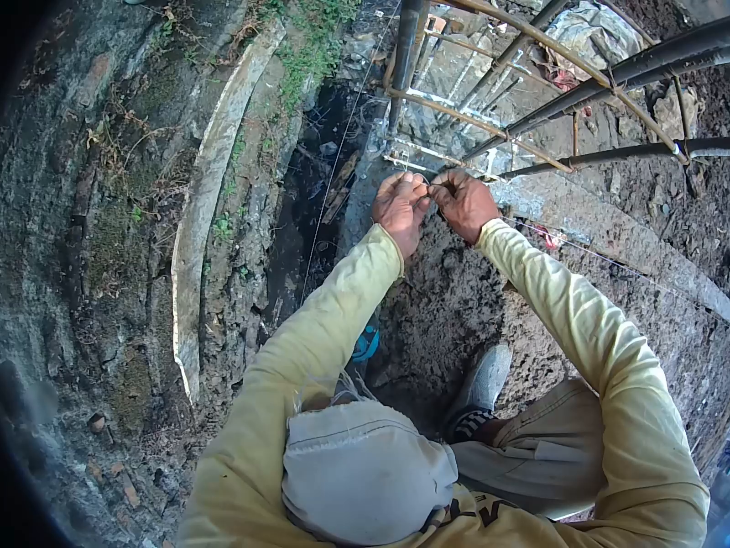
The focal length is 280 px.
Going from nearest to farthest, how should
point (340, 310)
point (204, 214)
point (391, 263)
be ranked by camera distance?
point (340, 310), point (391, 263), point (204, 214)

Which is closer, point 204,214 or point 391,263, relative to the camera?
point 391,263

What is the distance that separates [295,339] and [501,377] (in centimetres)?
46.9

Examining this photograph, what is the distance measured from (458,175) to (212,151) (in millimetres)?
575

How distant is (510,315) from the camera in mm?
536

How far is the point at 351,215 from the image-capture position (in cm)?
52.3

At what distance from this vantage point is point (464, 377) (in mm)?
548

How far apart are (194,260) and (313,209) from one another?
22.96 inches

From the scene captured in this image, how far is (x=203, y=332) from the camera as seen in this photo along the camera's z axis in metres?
0.743

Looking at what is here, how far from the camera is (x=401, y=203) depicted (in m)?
0.382

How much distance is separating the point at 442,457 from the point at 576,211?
0.631 m

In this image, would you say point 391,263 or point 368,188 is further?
point 368,188

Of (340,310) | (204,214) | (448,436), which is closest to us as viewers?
(340,310)

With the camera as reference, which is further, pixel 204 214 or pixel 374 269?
pixel 204 214

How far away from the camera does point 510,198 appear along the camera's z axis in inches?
20.72

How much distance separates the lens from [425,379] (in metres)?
0.552

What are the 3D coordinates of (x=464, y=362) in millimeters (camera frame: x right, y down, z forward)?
(211, 194, 557)

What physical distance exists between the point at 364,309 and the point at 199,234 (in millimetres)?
525

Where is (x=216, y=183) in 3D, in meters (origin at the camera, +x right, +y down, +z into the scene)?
(-0.396, -0.229, 0.635)

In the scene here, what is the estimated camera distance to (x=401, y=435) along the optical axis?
185 millimetres

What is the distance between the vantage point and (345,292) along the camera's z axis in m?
0.339

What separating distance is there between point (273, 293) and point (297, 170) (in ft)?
1.685

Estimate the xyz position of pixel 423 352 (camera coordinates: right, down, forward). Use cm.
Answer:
(12.0, 16.4, 56.0)
